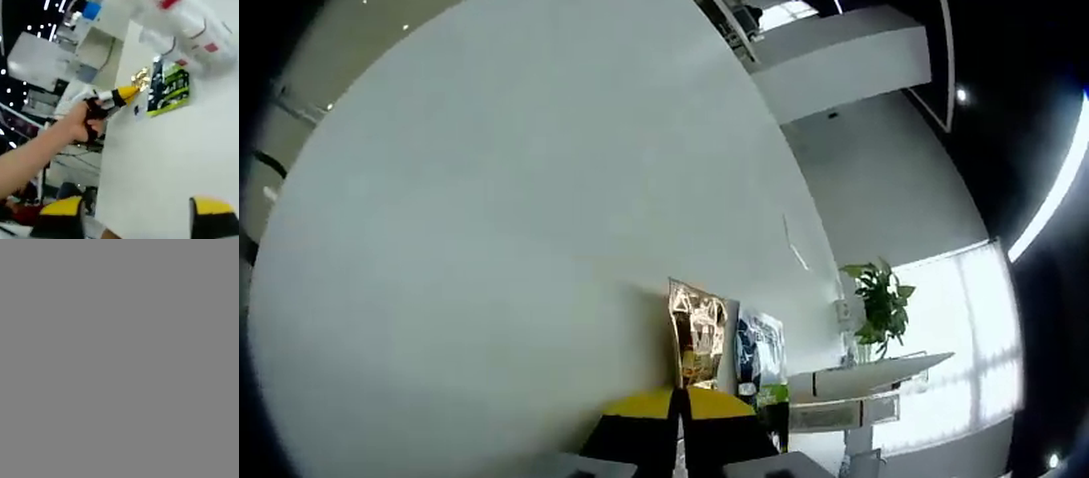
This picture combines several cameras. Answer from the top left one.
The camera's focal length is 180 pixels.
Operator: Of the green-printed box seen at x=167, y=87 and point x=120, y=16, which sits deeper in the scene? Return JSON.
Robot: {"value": "point x=120, y=16"}
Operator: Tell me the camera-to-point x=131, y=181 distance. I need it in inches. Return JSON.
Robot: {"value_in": 14.2}
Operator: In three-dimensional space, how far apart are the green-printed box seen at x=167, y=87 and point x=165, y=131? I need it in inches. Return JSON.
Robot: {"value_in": 3.5}
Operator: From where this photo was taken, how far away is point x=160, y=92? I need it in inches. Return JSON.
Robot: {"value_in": 13.7}
